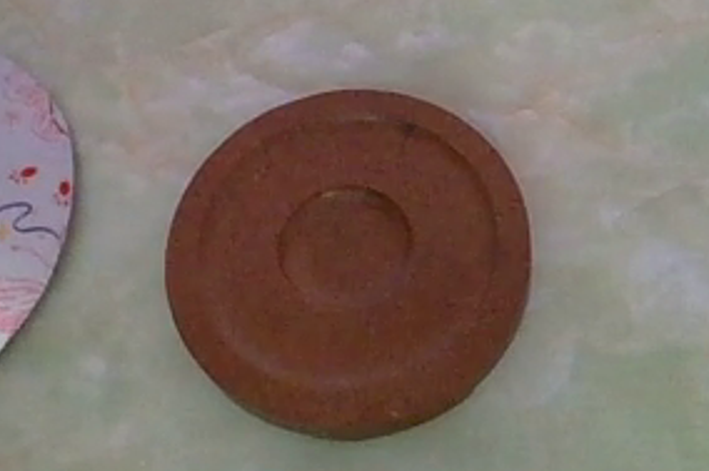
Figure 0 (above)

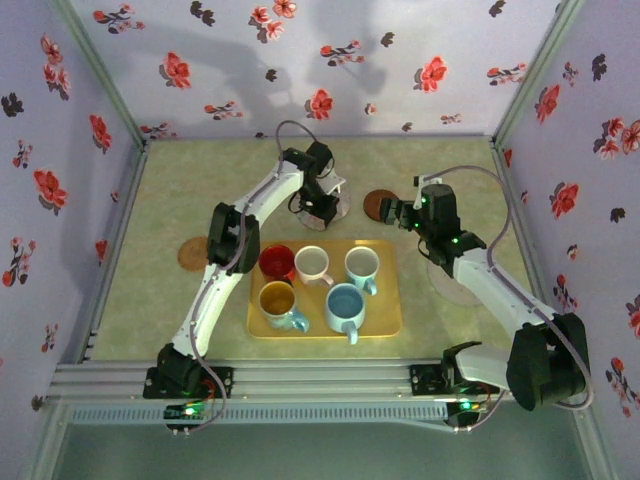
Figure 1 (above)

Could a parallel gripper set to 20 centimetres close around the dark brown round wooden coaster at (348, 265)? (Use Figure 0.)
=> Yes.
